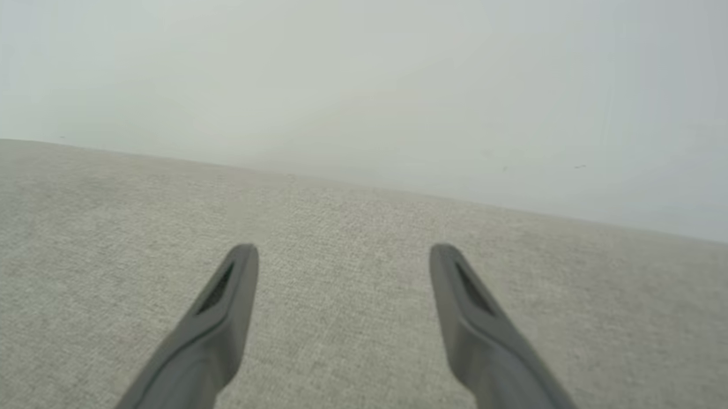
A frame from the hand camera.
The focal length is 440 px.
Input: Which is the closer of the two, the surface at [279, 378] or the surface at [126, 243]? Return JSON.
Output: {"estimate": "surface at [279, 378]"}
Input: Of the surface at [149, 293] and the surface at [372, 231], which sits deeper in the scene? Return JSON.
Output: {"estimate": "surface at [372, 231]"}
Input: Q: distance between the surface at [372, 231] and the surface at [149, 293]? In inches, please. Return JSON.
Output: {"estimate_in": 4.9}
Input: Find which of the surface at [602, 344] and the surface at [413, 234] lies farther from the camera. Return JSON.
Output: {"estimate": "surface at [413, 234]"}
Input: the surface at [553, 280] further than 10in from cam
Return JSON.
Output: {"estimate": false}
